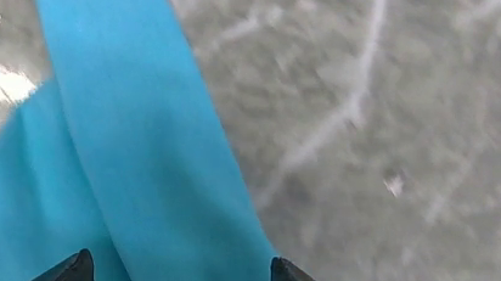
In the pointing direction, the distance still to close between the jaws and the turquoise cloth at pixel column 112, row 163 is 4.1 cm.
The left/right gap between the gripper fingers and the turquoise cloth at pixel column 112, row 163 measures 2.6 cm to the left.
